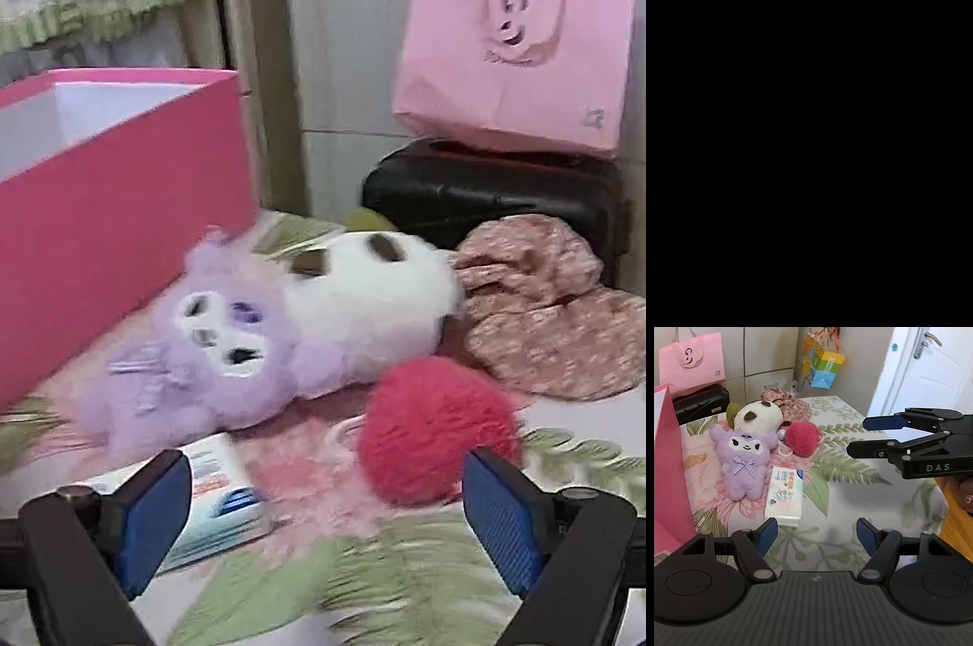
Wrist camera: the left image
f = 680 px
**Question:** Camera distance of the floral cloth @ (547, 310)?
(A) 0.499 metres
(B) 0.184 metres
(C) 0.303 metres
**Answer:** (C) 0.303 metres

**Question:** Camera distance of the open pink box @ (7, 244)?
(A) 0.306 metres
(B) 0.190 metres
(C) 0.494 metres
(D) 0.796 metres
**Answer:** (A) 0.306 metres

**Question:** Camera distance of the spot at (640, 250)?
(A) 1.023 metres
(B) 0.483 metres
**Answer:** (A) 1.023 metres

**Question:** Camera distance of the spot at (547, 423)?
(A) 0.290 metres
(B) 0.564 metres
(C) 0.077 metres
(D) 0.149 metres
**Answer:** (A) 0.290 metres

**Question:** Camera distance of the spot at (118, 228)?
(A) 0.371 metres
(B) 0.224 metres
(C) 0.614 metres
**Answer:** (A) 0.371 metres

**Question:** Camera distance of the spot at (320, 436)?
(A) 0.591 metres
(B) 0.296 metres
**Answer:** (B) 0.296 metres

